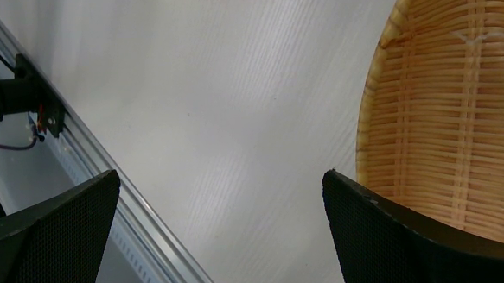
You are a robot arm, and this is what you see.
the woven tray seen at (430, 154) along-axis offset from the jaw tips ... 0.036 metres
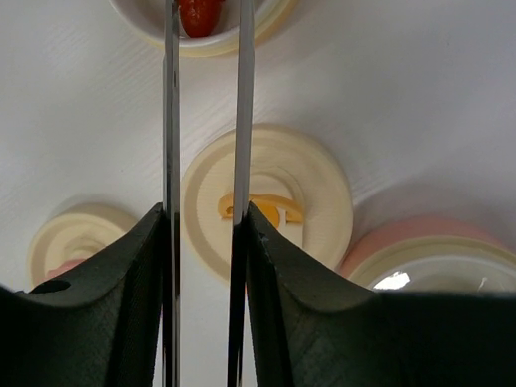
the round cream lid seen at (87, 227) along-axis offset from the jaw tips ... 0.068 metres
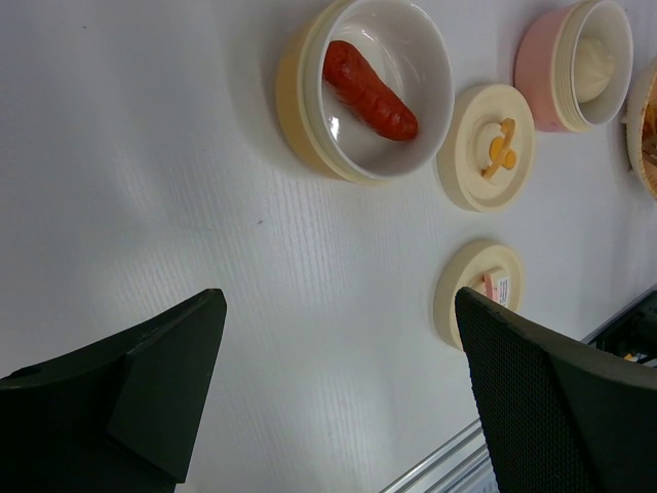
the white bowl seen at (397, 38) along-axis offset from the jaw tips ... 0.201 metres
